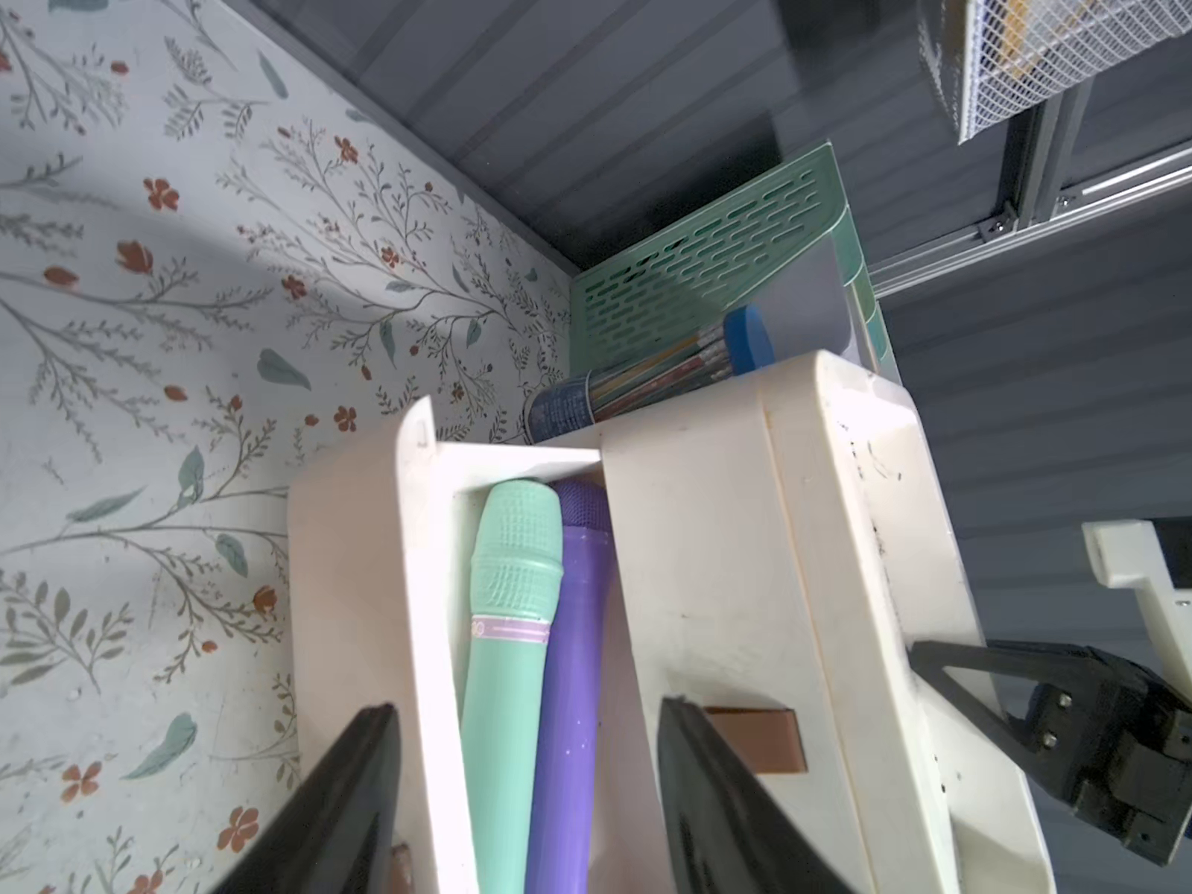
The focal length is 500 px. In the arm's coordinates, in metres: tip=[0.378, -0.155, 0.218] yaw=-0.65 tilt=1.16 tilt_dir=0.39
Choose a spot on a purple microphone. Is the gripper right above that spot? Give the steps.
Purple microphone: at (560, 824)
Spot straight below the gripper: (167, 715)
Offset right in the picture: about 0.129 m
Offset up in the picture: about -0.040 m
Picture right, in the arm's axes = (cos(yaw), sin(yaw)) = (cos(-0.65), sin(-0.65)) = (0.796, -0.605)
Picture up, in the arm's axes = (-sin(yaw), cos(yaw)) = (0.605, 0.796)
Move = offset right * picture right + offset up * picture up = 0.129 * (0.796, -0.605) + (-0.040) * (0.605, 0.796) = (0.078, -0.110) m
Target = tip + move = (0.378, -0.155) + (0.078, -0.110) = (0.456, -0.265) m
Length of the move = sqrt(0.078^2 + (-0.110)^2) = 0.135 m
Lined up (within 0.02 m)? 0.135 >= 0.02, so no
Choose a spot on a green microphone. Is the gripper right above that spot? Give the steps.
Green microphone: at (516, 569)
Spot straight below the gripper: (167, 715)
Offset right in the picture: about 0.088 m
Offset up in the picture: about 0.056 m
Picture right, in the arm's axes = (cos(yaw), sin(yaw)) = (cos(-0.65), sin(-0.65)) = (0.796, -0.605)
Picture up, in the arm's axes = (-sin(yaw), cos(yaw)) = (0.605, 0.796)
Move = offset right * picture right + offset up * picture up = 0.088 * (0.796, -0.605) + 0.056 * (0.605, 0.796) = (0.104, -0.009) m
Target = tip + move = (0.378, -0.155) + (0.104, -0.009) = (0.482, -0.164) m
Length of the move = sqrt(0.104^2 + (-0.009)^2) = 0.104 m
Lined up (within 0.02 m)? 0.104 >= 0.02, so no
